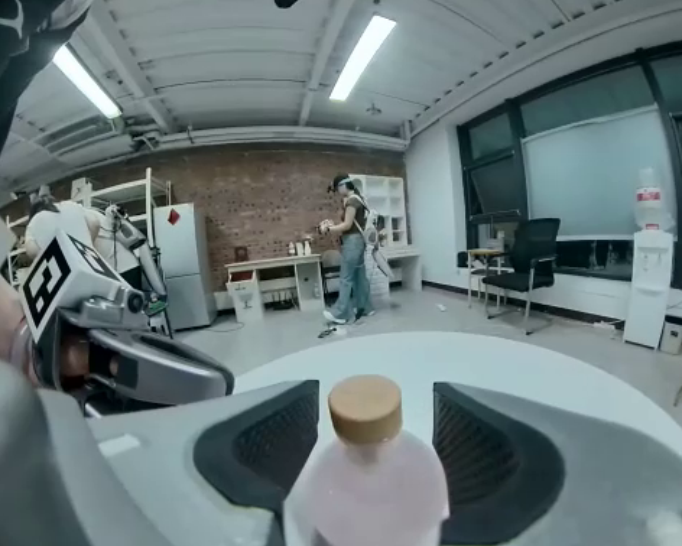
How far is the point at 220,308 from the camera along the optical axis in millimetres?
3032

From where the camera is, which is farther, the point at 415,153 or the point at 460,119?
the point at 415,153

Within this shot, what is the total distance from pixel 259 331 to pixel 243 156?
2.46 m

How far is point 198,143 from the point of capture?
8.386 feet

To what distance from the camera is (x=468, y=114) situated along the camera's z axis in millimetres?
2340

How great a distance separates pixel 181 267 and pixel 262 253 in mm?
1118

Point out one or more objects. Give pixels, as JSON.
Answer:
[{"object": "container", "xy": [367, 499]}]

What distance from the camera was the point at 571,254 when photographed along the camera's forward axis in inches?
60.63

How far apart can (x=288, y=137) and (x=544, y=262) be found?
3.40 m

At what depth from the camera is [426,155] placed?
3016mm

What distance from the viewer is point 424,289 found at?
3.23 metres

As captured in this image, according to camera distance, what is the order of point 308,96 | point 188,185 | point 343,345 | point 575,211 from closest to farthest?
point 343,345 < point 575,211 < point 308,96 < point 188,185

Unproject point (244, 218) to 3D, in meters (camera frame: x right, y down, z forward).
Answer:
(-1.388, -0.771, 3.049)

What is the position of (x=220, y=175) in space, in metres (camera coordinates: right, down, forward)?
(-1.755, -1.379, 2.872)

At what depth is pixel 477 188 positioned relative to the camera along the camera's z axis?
2647 millimetres

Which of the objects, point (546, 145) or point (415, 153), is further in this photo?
point (415, 153)

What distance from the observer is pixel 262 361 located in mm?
1634

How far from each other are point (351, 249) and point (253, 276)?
4.093 ft
